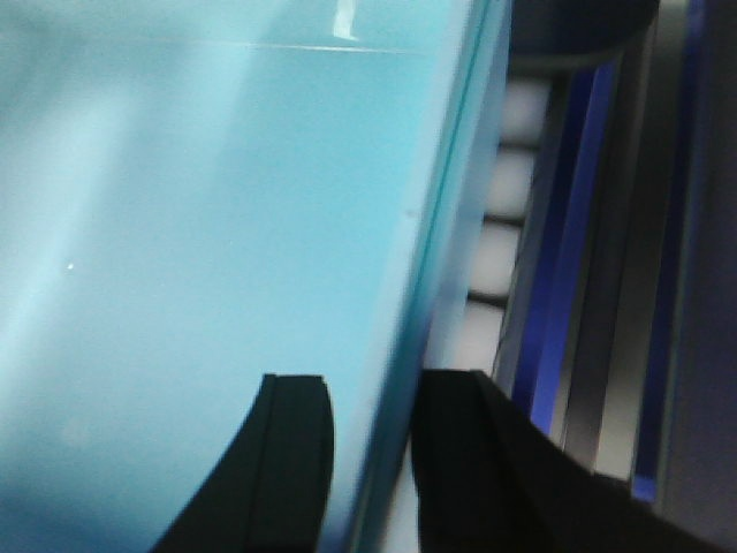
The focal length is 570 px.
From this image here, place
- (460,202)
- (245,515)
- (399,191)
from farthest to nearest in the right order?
(399,191) → (460,202) → (245,515)

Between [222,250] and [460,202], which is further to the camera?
[222,250]

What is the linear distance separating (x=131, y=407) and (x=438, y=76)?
0.17 meters

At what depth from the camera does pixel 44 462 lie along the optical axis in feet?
0.72

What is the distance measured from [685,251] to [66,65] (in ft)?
0.95

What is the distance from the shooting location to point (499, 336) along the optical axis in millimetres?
237

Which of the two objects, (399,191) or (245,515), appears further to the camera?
(399,191)

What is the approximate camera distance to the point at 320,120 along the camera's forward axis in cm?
23.0

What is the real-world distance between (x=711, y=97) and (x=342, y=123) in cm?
17.2

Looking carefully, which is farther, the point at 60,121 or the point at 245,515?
the point at 60,121

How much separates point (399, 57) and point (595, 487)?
0.19m

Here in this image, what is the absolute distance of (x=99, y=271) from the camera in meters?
0.23

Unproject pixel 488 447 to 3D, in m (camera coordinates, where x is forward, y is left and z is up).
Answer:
(0.091, -0.019, -0.030)

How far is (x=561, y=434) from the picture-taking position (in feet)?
0.76

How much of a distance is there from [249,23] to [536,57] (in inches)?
5.02

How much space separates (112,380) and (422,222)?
163mm

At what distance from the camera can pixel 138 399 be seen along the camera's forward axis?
217 mm

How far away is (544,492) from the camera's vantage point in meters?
0.07

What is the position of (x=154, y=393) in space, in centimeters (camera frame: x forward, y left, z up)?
(21.6, 8.0, -5.1)

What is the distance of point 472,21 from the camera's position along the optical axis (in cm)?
12.6

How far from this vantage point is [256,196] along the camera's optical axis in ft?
0.74

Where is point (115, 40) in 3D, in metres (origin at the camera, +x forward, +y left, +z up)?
(0.267, 0.117, 0.101)

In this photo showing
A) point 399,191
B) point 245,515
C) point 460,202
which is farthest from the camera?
point 399,191
